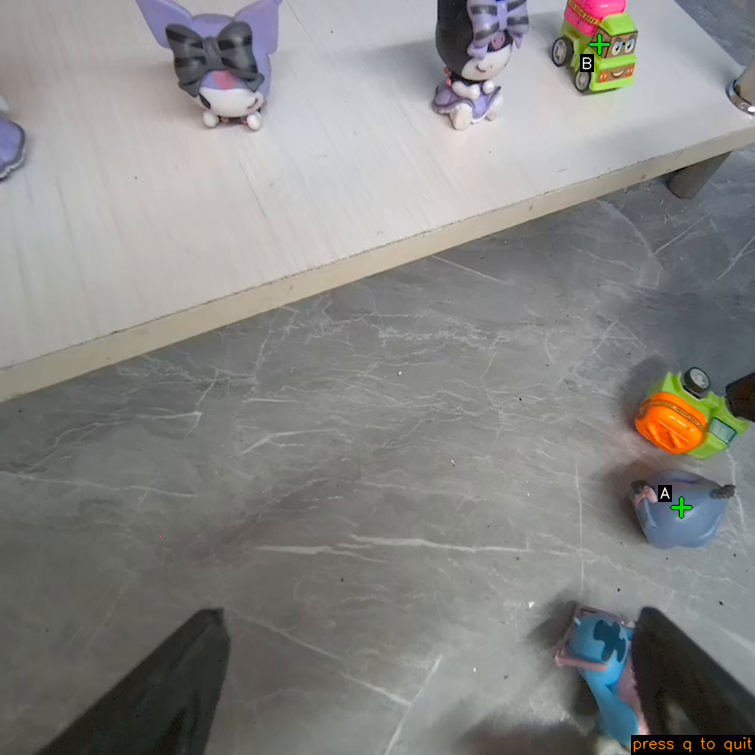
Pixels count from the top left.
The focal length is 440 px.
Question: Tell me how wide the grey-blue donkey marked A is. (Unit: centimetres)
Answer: Somewhere near 4.2 cm.

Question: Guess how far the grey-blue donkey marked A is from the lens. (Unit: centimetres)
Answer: The camera is 19.5 cm from the grey-blue donkey marked A.

